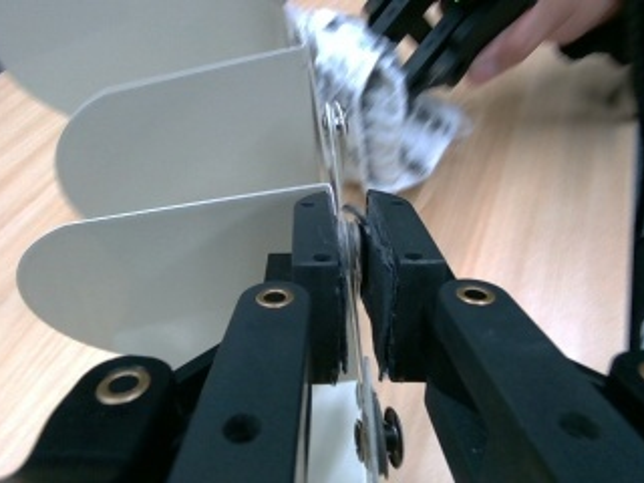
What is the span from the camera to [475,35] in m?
0.227

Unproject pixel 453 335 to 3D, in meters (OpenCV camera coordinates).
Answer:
(0.021, 0.015, 0.069)

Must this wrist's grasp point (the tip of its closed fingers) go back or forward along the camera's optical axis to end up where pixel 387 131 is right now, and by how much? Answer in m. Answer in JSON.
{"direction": "forward", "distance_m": 0.124}

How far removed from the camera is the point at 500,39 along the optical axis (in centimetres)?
23.2

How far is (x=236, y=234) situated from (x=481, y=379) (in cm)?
8.7

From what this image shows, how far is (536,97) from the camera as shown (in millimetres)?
359

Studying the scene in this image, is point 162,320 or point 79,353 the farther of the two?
point 79,353

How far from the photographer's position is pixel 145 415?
0.055 metres

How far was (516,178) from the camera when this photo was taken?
1.011 feet

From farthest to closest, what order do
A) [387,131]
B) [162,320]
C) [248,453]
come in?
[387,131], [162,320], [248,453]

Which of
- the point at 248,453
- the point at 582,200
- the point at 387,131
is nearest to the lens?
the point at 248,453

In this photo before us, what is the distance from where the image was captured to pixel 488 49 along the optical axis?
0.772 ft

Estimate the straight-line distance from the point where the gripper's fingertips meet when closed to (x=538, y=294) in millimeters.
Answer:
182

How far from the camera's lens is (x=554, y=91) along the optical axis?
362 mm

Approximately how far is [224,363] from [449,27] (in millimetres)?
229

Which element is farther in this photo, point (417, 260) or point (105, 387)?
point (417, 260)

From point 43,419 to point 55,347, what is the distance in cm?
4.3

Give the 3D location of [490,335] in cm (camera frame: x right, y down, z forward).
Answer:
(2.5, 1.4, 6.6)

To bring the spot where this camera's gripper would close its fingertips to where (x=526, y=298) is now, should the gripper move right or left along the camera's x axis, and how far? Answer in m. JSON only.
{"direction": "right", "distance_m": 0.108}

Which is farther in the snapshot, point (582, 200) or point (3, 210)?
point (3, 210)

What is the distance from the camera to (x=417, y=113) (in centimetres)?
27.4

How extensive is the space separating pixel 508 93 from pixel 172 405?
38.3cm

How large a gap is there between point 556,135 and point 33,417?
1.277 feet

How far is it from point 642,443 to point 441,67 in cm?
22.3

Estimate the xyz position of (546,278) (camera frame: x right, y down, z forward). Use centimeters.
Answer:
(13.3, 2.2, 25.8)

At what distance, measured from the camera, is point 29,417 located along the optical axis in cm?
23.2

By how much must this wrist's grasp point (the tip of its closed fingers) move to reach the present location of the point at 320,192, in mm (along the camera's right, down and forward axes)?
(-10, -20, 11)
